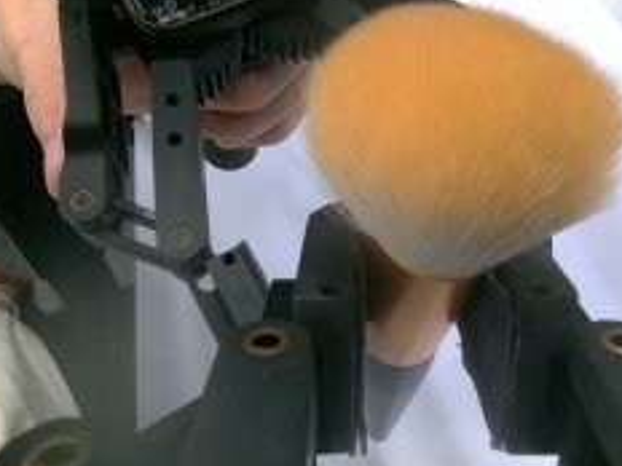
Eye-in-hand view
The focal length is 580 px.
The distance from the camera to the point at (28, 220) is 49 cm.
From the viewpoint of this photo, the point at (1, 162) is 43 cm away.
Straight-line distance, the point at (256, 338) to the point at (121, 218): 8 cm.
The distance separating the point at (1, 162) and the point at (309, 175) is roughly 25 cm.
